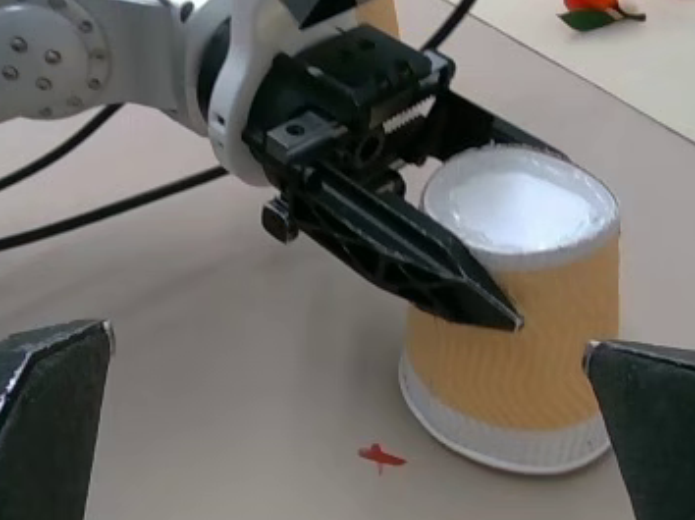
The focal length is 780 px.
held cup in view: Yes.
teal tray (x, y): Teal tray not found.
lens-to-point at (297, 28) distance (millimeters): 242
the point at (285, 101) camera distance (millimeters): 248
